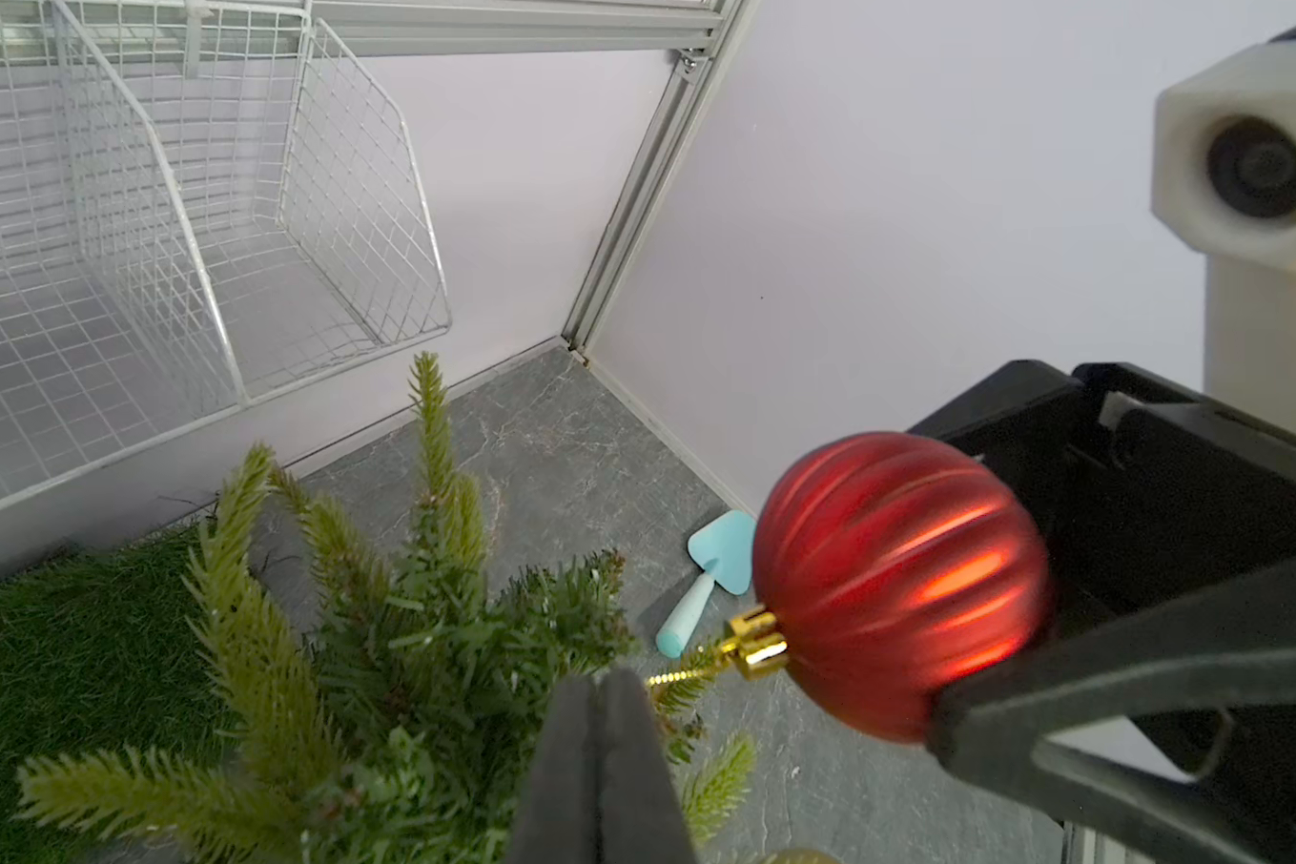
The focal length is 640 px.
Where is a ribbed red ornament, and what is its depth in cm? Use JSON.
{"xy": [901, 567], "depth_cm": 11.0}
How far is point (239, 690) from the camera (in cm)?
17.4
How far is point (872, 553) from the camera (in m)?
0.114
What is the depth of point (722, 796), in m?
0.235
